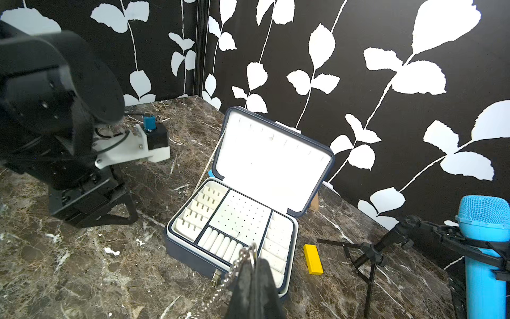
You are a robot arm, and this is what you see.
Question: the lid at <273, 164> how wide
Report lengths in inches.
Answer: 9.0 in

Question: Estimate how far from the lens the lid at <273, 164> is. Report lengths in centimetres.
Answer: 38.6 cm

